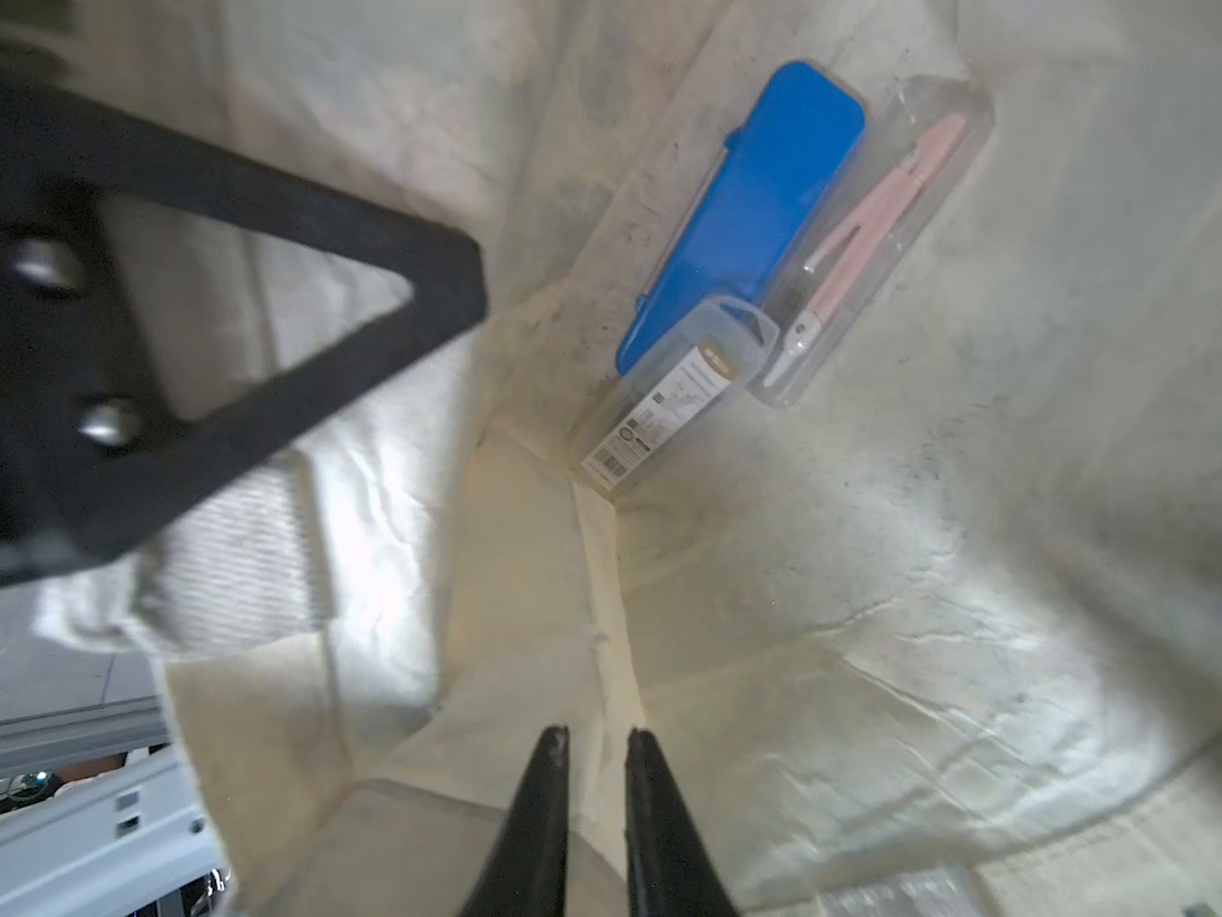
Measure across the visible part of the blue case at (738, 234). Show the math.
Actual size ≈ 5.2 cm
Opposite edges: (697, 208), (780, 260)
Apparent size = √((780 − 697)² + (260 − 208)²) = 98 px
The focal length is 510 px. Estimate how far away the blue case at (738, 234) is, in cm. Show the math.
Distance from the camera = focal length × actual size / apparent size = 510 × 5.2 / 98 = 27.1 cm
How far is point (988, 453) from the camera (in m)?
0.226
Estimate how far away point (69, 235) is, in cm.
6.9
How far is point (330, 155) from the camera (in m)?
0.088
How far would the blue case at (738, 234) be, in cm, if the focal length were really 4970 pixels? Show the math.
Distance from the camera = focal length × actual size / apparent size = 4970 × 5.2 / 98 = 263.7 cm
